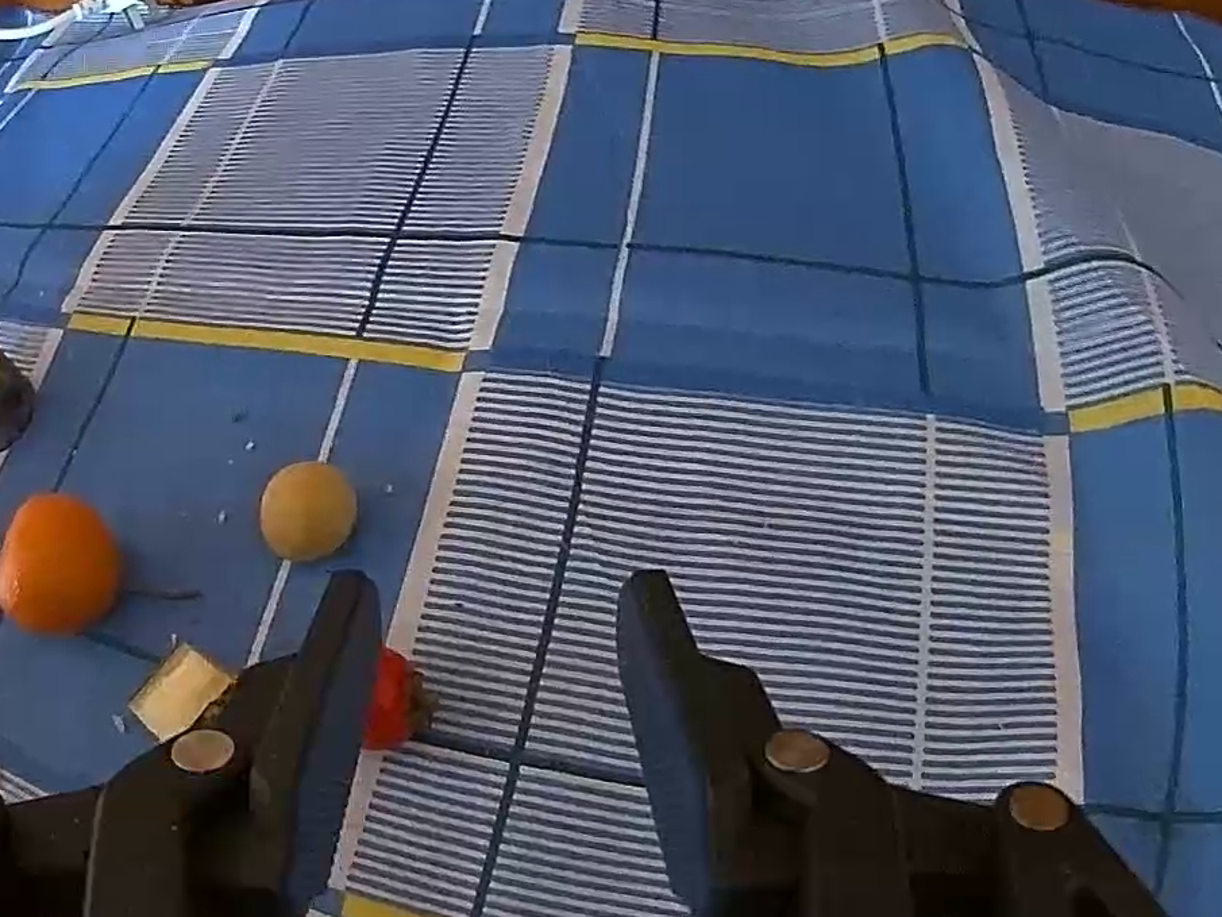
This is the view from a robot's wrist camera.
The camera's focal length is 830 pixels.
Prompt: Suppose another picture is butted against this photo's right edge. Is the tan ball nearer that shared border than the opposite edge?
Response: no

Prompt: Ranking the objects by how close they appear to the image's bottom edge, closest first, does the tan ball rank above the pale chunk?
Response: no

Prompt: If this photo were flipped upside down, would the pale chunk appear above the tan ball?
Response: yes

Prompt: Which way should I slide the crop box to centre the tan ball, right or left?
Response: left

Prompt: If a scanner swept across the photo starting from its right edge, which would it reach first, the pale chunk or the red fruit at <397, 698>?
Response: the red fruit

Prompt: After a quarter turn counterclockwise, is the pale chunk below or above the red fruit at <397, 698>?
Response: below

